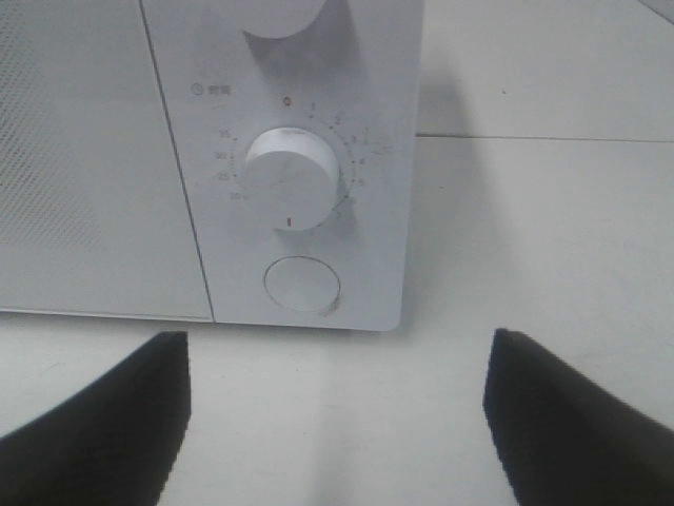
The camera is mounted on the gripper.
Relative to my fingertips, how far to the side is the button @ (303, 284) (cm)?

Left: 1.3 centimetres

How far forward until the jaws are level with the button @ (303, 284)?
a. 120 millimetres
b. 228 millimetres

a. 120 millimetres

